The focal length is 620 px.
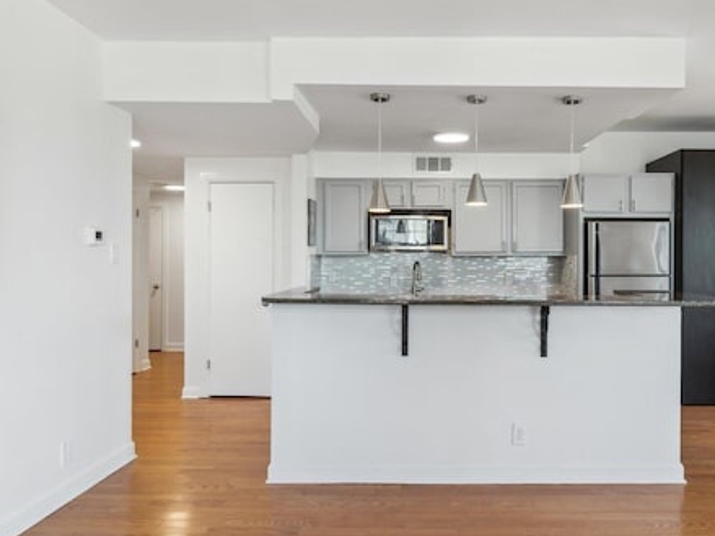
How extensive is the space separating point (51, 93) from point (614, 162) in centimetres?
471

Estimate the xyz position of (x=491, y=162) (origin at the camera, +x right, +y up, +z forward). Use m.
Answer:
(1.28, 1.01, 5.86)

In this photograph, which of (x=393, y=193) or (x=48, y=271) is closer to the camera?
(x=48, y=271)

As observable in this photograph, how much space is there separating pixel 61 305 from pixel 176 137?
1757 millimetres

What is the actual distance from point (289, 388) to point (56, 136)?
175 centimetres

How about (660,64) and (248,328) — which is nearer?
(660,64)

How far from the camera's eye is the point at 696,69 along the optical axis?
12.3 ft

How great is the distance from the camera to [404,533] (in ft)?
9.26

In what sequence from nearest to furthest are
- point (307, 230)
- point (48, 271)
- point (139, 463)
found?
point (48, 271), point (139, 463), point (307, 230)

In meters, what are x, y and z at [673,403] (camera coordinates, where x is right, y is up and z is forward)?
(1.78, -0.76, 3.36)

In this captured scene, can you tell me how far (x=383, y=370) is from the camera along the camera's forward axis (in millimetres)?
3533

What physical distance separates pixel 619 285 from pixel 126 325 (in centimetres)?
386

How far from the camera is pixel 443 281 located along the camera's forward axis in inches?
241

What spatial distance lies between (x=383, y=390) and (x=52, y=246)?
1.84 meters

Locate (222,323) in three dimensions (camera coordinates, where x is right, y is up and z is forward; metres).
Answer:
(-1.19, -0.49, 5.73)

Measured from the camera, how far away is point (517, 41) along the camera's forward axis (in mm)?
3318

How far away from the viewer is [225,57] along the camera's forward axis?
3.53 m

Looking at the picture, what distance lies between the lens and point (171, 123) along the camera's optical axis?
4.11 m

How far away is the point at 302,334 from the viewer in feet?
11.7

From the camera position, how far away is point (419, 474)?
3.48m

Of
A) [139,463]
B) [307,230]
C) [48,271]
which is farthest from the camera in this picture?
[307,230]

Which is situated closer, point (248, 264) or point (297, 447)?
point (297, 447)

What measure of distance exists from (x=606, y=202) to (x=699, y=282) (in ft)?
3.40
